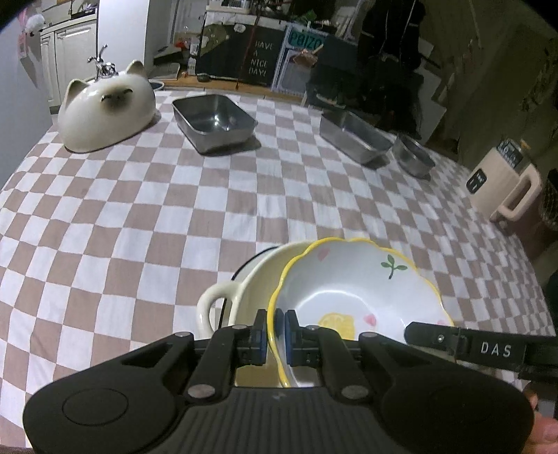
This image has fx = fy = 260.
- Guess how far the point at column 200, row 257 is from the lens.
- 0.262 meters
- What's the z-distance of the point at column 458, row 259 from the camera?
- 0.378 meters
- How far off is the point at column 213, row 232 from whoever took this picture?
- 0.283 meters
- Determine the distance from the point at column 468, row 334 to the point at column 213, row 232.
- 0.266 meters
